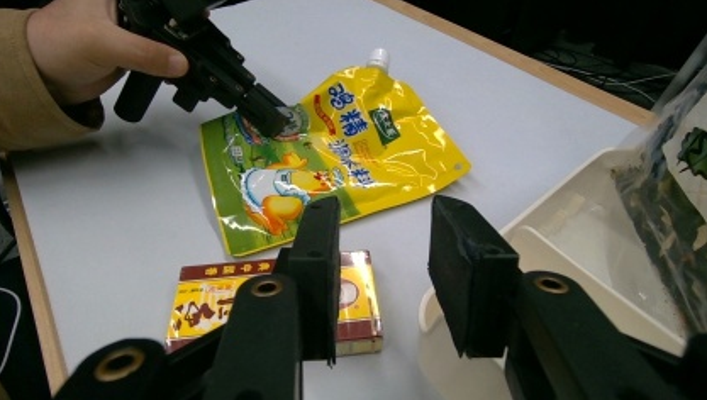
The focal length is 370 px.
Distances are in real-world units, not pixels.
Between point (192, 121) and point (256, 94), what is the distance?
107 millimetres

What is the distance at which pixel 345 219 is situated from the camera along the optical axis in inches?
11.05

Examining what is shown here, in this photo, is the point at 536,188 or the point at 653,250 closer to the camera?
the point at 653,250

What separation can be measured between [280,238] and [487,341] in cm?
20.2

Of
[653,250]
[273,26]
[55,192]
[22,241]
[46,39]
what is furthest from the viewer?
[273,26]

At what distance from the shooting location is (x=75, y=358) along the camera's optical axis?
216mm

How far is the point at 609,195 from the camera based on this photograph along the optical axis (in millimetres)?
275

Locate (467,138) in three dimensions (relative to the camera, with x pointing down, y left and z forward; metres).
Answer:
(-0.060, -0.110, 0.357)

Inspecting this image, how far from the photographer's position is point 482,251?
0.074 metres

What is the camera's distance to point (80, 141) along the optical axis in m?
0.345

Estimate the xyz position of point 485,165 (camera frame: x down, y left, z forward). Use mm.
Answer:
(-31, -119, 332)

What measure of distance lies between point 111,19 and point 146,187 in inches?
5.00

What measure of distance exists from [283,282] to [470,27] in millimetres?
1779

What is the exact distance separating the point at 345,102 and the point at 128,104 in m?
0.186

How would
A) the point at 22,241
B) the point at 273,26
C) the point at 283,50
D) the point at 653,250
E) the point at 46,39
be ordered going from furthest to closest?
the point at 273,26 > the point at 283,50 > the point at 22,241 > the point at 46,39 > the point at 653,250

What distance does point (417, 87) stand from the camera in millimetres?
416

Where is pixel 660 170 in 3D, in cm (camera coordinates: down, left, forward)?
(-1.7, -18.0, 21.5)

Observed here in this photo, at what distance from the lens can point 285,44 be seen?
1.572 ft

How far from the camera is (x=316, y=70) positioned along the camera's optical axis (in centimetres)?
43.8

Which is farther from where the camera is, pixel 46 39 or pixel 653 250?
pixel 46 39

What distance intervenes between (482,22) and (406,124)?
146.7 centimetres

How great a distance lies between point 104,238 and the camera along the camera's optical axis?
0.273 metres

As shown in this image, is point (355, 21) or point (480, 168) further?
point (355, 21)
